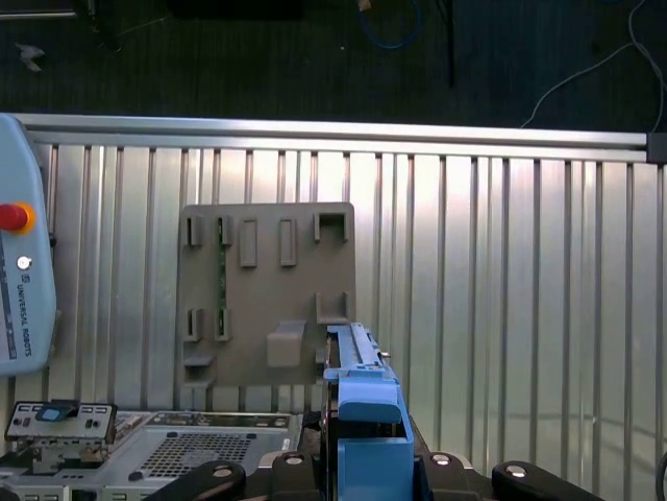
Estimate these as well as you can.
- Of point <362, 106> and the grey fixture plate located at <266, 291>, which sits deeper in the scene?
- point <362, 106>
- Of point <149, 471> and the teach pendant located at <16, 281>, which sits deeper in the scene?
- the teach pendant located at <16, 281>
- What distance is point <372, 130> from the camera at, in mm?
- Roughly 508 mm from the viewpoint.
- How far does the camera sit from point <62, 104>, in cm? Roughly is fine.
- Roughly 132 cm.
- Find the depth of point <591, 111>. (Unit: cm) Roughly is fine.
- 137 cm.
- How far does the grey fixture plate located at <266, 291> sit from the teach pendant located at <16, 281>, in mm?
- About 276 mm apart.
